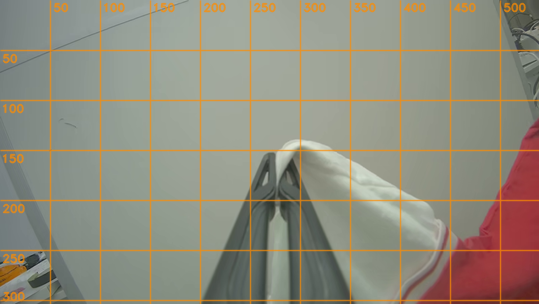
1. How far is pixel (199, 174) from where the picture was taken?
about 16.2 in
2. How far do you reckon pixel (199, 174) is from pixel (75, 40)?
about 13.9 in
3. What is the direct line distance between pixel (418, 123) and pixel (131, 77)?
about 23.5 in
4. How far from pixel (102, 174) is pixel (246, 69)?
about 13.9 in
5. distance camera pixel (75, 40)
about 14.9 in
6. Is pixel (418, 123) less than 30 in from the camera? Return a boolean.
true
